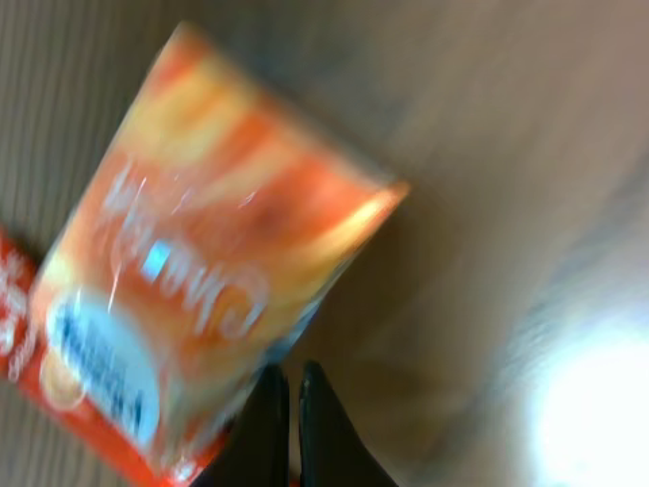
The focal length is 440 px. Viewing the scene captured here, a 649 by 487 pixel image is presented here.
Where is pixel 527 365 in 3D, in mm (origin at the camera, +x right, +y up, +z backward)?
(42, -26, -95)

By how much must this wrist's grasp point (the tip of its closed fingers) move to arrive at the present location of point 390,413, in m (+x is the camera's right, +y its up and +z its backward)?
(0.024, -0.005, -0.009)

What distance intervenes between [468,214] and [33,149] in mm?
121

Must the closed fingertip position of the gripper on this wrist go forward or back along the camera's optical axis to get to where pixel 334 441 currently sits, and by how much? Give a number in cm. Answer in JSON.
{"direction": "back", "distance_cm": 3.2}

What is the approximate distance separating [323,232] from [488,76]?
4.7 cm

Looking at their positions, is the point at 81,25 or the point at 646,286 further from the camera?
the point at 81,25

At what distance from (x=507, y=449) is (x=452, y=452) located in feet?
0.04

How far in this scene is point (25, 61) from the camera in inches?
4.71

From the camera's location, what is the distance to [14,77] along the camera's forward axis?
4.77 inches

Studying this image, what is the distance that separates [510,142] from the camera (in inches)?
3.63

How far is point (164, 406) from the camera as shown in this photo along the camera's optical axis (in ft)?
0.30

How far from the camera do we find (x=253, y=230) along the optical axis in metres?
0.09

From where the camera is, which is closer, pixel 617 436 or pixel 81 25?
pixel 617 436

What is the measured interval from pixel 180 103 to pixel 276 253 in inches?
1.41

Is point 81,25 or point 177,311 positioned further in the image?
point 81,25

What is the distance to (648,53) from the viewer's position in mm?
86

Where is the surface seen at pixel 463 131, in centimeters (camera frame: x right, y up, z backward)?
(2.9, 2.3, -9.4)

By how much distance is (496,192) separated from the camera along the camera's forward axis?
9.4cm

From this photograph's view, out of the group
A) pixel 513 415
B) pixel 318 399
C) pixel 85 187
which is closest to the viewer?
pixel 318 399

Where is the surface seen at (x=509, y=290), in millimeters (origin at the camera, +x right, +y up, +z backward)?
(38, -10, -95)

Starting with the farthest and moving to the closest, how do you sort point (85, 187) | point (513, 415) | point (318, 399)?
point (85, 187) → point (513, 415) → point (318, 399)

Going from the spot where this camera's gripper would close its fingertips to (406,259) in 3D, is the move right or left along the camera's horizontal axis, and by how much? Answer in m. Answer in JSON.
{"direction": "right", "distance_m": 0.027}

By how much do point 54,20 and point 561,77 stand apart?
129mm

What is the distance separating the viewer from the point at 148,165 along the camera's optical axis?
87 mm

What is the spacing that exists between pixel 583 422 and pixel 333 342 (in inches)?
2.10

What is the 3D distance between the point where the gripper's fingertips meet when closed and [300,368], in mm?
14

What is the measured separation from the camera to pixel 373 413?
104mm
